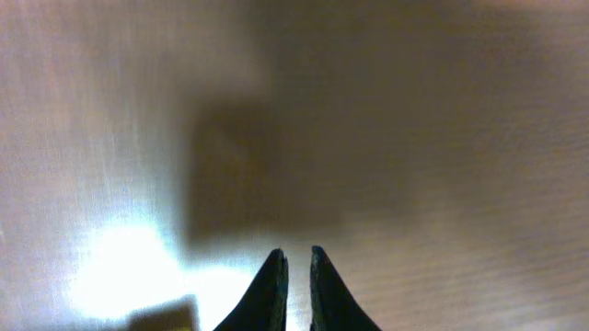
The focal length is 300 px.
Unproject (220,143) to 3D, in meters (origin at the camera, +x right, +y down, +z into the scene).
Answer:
(-0.027, -0.008, 0.113)

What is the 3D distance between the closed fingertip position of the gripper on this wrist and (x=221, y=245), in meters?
0.035

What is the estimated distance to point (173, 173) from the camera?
0.111 meters

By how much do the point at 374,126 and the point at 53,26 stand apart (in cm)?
12.1

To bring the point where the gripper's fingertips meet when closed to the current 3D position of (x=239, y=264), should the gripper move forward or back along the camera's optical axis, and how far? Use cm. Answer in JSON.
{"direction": "forward", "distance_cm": 2.3}

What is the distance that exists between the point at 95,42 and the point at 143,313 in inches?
3.93

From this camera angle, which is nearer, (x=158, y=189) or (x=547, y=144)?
(x=158, y=189)

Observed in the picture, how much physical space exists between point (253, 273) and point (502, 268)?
0.117 meters

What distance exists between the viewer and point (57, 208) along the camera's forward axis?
0.343 feet

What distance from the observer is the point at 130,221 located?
109mm

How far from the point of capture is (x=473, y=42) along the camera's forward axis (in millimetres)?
128

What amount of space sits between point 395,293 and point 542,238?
0.080 metres

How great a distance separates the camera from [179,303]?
0.115m

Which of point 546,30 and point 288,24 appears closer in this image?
point 288,24

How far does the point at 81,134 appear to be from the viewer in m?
0.104

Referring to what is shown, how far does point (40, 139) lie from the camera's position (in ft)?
0.334

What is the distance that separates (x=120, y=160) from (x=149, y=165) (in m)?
0.010

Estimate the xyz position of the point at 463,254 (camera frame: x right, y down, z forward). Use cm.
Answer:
(7.9, 4.1, 13.6)

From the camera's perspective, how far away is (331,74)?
0.119 meters

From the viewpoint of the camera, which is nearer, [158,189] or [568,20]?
[158,189]

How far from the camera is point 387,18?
0.121 m

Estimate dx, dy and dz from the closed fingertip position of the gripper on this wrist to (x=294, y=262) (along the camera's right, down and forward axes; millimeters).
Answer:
(1, 5, 27)

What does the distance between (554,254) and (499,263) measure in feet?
0.103

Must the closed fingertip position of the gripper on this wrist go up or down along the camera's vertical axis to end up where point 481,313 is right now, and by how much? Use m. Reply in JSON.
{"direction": "down", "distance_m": 0.036}

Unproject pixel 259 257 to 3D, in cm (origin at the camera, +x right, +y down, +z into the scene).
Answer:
(-1.3, 3.7, 11.9)
